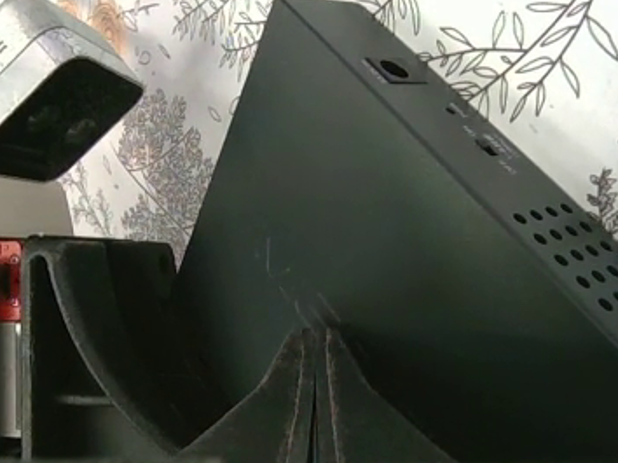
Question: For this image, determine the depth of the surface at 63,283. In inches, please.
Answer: ~6.3 inches

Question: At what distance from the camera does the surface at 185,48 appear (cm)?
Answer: ~22.8 centimetres

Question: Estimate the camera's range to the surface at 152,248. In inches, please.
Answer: ~8.1 inches

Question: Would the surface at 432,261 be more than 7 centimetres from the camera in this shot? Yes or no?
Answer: Yes

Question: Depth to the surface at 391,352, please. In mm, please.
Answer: ~130 millimetres

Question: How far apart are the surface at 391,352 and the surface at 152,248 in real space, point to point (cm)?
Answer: ~10.1 centimetres

